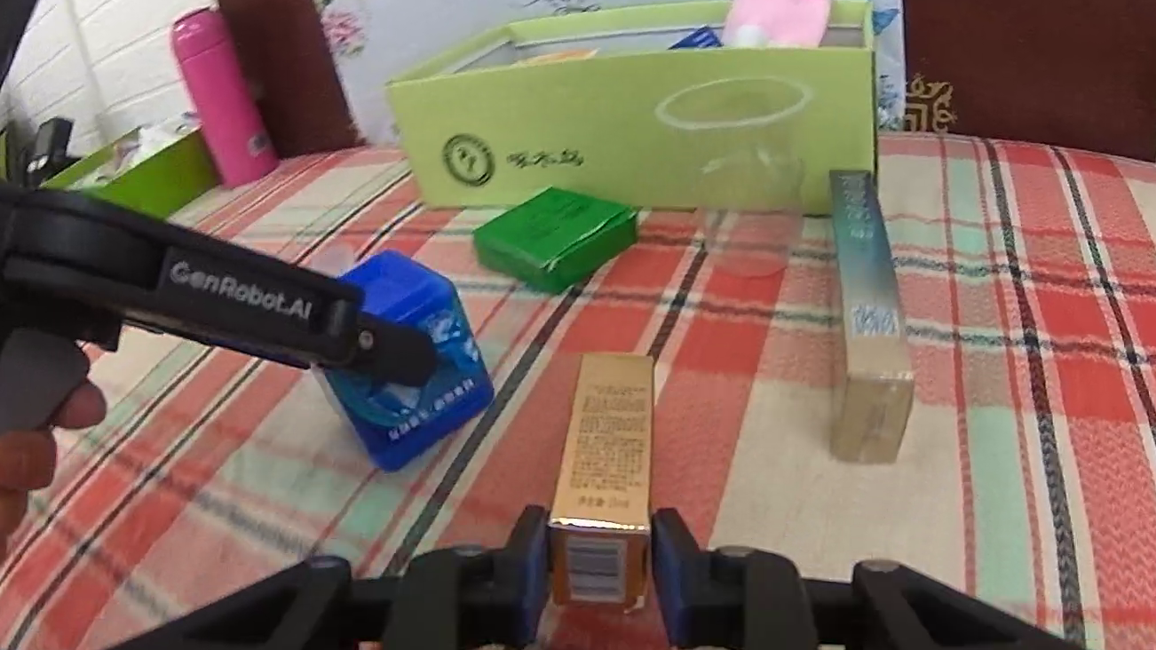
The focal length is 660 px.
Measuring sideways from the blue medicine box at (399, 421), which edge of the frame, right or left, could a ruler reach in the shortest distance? Left
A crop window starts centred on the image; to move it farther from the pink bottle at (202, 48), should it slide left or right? Right
